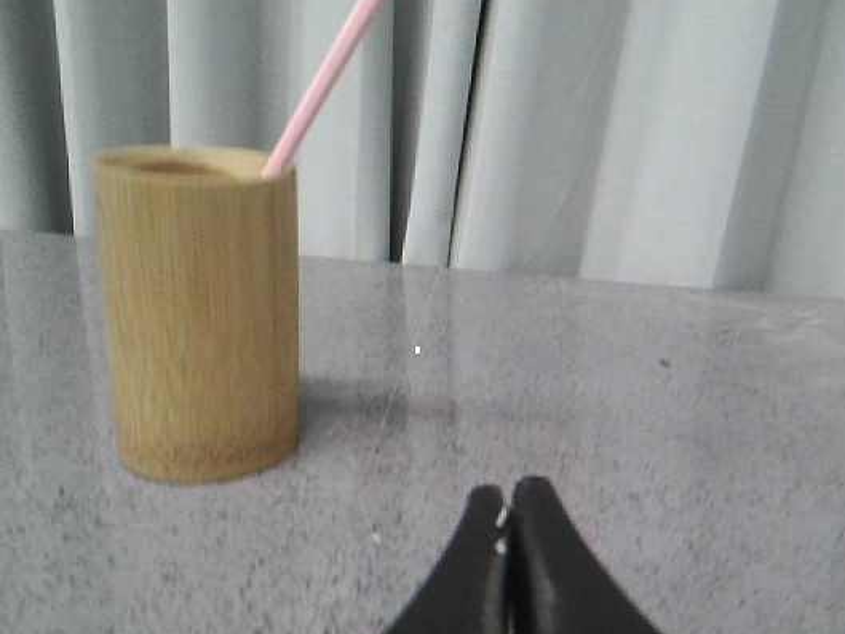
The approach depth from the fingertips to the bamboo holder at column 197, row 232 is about 20 cm.
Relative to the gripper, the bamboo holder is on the left.
